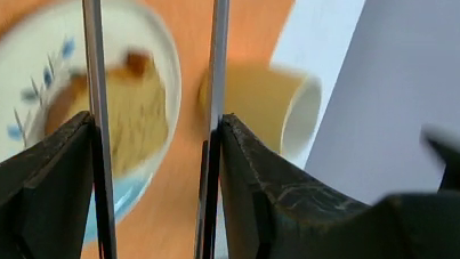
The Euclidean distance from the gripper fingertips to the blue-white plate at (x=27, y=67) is 16.7 centimetres.
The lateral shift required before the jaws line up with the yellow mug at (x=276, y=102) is 9.6 centimetres right.
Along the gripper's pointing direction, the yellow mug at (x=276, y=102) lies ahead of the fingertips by 15.0 centimetres.
